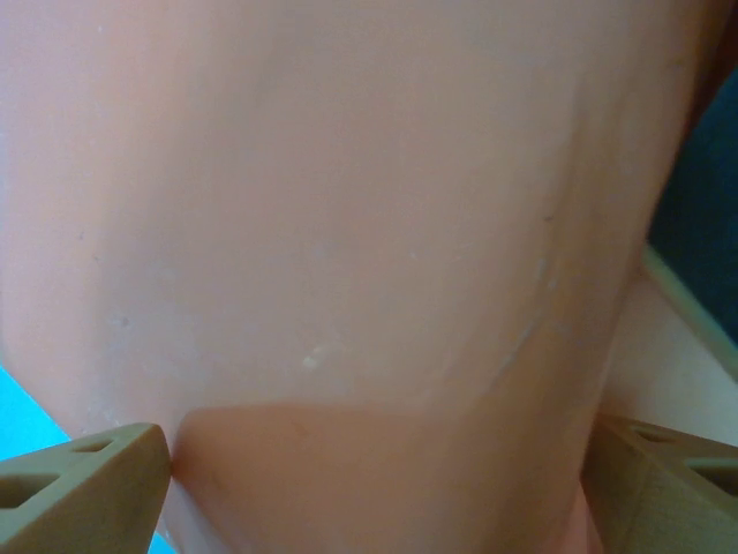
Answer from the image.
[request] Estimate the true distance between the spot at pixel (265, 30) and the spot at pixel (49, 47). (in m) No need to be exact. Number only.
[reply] 0.06
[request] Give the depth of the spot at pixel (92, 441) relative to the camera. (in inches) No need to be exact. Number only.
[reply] 3
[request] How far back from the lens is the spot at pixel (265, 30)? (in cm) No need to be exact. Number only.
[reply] 8
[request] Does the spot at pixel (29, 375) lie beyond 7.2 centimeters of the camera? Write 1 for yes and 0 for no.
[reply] 1
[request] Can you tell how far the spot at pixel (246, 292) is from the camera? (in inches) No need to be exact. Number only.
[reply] 3
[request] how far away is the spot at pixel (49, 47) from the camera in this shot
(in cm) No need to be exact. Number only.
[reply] 11
